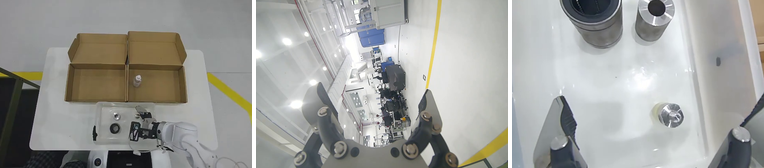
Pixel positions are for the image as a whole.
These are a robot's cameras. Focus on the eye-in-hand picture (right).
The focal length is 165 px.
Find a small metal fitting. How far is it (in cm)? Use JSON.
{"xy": [670, 115], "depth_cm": 16.6}
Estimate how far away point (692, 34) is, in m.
0.220
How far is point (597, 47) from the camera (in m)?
0.200
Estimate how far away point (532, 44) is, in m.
0.190
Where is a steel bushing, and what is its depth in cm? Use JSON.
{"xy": [654, 17], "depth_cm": 16.6}
